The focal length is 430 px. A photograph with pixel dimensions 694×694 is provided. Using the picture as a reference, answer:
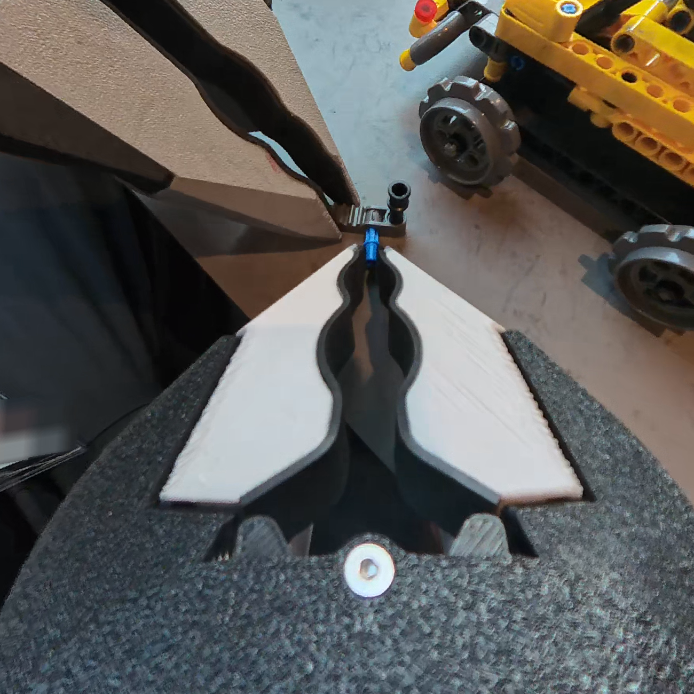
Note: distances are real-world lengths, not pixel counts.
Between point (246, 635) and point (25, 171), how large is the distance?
31.8cm

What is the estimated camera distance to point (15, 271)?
25.4 centimetres

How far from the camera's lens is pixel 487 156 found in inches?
5.20

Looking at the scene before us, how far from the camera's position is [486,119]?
12.2cm

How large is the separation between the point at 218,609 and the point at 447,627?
0.084ft

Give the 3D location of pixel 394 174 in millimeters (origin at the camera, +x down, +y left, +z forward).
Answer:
(-69, -19, 159)

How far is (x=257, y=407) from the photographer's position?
81 millimetres

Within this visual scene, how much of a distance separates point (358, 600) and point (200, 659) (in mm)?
17

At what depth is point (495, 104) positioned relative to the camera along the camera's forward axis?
0.12 meters

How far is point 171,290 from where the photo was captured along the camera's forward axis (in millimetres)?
203

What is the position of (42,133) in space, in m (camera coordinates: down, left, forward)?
(-0.042, 0.059, 0.082)

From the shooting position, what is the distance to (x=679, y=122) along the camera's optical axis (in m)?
0.10

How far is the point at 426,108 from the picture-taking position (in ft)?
0.46

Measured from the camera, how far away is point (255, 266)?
0.15 m

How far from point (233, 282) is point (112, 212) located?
0.546 feet

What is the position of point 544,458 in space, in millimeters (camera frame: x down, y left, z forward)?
(17, -32, 70)
